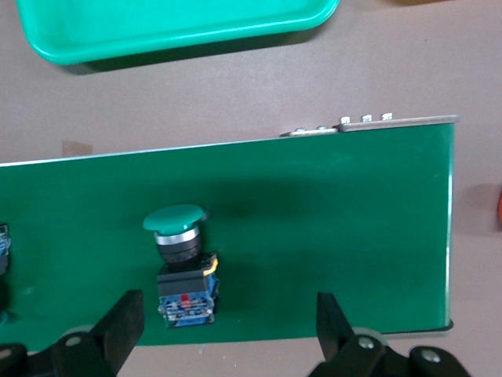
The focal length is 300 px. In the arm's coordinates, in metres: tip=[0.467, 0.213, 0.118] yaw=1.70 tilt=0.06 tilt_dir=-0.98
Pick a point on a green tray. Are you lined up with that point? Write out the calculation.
Green tray: pixel (172, 27)
Going straight down, the gripper lands at: (241, 261)
Error right in the picture ≈ -0.060 m
Error up in the picture ≈ 0.183 m
Picture right, in the arm's axes = (cos(yaw), sin(yaw)) = (cos(1.70), sin(1.70)) = (-0.129, 0.992)
Picture up, in the arm's axes = (-sin(yaw), cos(yaw)) = (-0.992, -0.129)
Move = error right × picture right + error up × picture up = -0.060 × (-0.129, 0.992) + 0.183 × (-0.992, -0.129) = (-0.174, -0.083) m
Target = tip + move = (0.467, 0.213) + (-0.174, -0.083) = (0.293, 0.130) m
Distance to move = √((-0.174)² + (-0.083)²) = 0.193 m
Lined up (within 0.02 m)? 0.193 ≥ 0.02, so no
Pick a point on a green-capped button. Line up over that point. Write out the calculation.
Green-capped button: pixel (184, 267)
Going straight down, the gripper lands at: (241, 261)
Error right in the picture ≈ -0.035 m
Error up in the picture ≈ 0.006 m
Picture right, in the arm's axes = (cos(yaw), sin(yaw)) = (cos(1.70), sin(1.70)) = (-0.129, 0.992)
Picture up, in the arm's axes = (-sin(yaw), cos(yaw)) = (-0.992, -0.129)
Move = error right × picture right + error up × picture up = -0.035 × (-0.129, 0.992) + 0.006 × (-0.992, -0.129) = (-0.001, -0.035) m
Target = tip + move = (0.467, 0.213) + (-0.001, -0.035) = (0.466, 0.178) m
Distance to move = √((-0.001)² + (-0.035)²) = 0.035 m
Lined up to begin with (within 0.02 m)? 0.035 ≥ 0.02, so no
